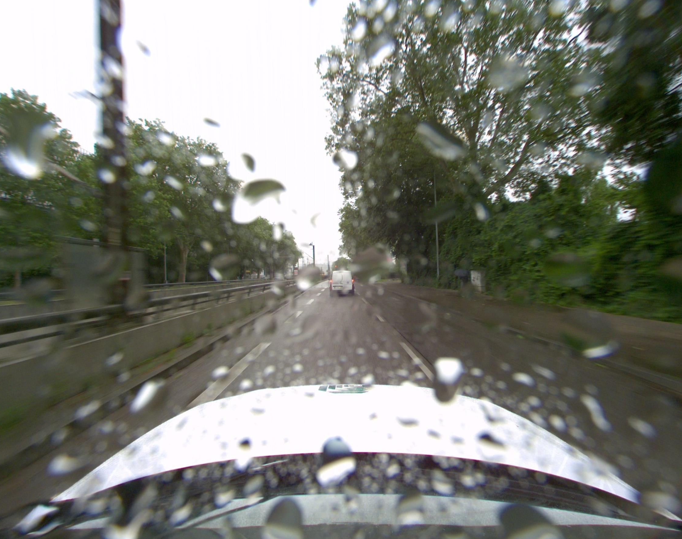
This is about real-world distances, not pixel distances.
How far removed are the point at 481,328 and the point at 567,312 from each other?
12.1ft

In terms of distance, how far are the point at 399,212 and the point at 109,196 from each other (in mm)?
26620

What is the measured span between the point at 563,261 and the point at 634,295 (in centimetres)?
350

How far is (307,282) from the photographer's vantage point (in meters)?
35.5

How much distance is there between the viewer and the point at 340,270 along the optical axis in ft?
65.7

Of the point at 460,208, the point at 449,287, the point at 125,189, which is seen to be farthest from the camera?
the point at 449,287

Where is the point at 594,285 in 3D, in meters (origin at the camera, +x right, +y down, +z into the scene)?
(8.63, 0.53, 10.14)

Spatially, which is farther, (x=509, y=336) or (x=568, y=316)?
(x=568, y=316)

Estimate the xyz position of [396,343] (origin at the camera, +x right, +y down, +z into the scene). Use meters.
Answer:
(1.23, 1.61, 6.53)

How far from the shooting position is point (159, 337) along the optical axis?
510 cm

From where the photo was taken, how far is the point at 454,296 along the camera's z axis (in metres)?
17.1

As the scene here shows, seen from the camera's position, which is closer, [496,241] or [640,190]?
[640,190]

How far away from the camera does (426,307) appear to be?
1350 centimetres

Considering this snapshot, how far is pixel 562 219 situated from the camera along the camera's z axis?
14425 mm

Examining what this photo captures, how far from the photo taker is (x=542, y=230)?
14824 millimetres

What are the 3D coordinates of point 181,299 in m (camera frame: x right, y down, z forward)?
(-3.20, 0.60, 5.92)

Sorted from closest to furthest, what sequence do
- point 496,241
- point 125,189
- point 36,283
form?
1. point 125,189
2. point 496,241
3. point 36,283

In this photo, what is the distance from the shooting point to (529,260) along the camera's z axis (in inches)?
548

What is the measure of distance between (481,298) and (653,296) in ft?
22.9

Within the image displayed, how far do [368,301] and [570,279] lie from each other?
8647 millimetres

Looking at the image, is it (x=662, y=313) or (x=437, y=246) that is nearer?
(x=662, y=313)

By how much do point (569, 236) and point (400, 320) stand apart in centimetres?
1052

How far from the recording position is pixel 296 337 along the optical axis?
284 inches
